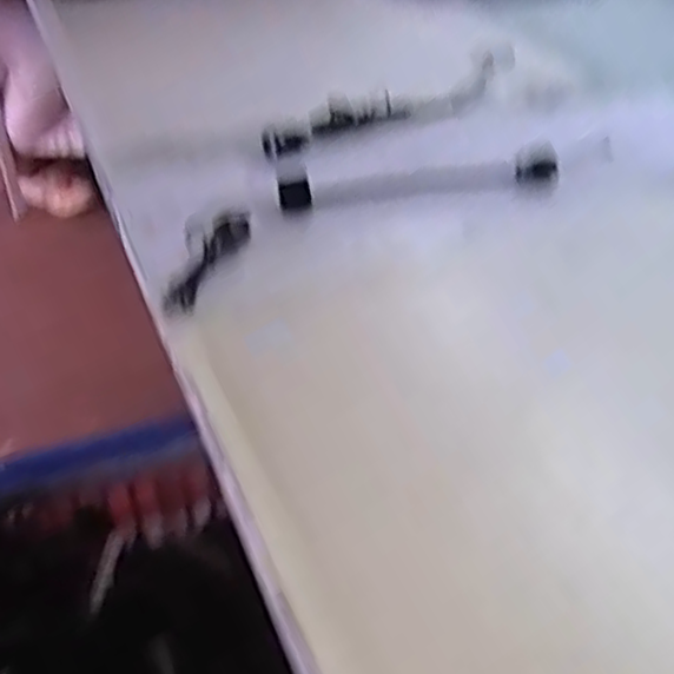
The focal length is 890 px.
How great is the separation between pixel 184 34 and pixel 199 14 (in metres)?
0.036

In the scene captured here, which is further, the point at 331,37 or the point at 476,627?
the point at 331,37

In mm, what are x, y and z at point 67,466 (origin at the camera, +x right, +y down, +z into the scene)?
(-283, 136, 946)

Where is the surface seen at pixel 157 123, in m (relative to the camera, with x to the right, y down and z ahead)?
(-0.241, -0.288, 1.206)

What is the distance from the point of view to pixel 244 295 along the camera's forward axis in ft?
2.057

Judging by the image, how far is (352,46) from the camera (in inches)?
48.09

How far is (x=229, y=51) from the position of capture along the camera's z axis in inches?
48.20

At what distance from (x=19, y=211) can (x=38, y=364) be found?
357 millimetres

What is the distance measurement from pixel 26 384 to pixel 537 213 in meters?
1.614

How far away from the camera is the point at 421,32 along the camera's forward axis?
120.3 centimetres

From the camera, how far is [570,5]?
3.826 ft

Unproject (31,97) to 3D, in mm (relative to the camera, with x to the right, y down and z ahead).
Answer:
(-668, -524, 1971)

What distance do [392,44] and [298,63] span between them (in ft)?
0.435

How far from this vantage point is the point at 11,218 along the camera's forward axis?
6.795 feet

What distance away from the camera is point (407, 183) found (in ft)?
2.420

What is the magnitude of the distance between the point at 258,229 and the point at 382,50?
61.2cm

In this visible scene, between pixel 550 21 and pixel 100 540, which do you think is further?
pixel 550 21

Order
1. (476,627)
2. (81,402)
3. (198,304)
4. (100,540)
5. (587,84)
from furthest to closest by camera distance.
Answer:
(81,402) > (587,84) > (100,540) > (198,304) > (476,627)

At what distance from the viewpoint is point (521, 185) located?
75.1 cm

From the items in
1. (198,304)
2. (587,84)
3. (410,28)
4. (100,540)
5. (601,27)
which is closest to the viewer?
(198,304)

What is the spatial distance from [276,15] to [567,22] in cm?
39.6

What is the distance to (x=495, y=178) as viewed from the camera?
2.477 ft
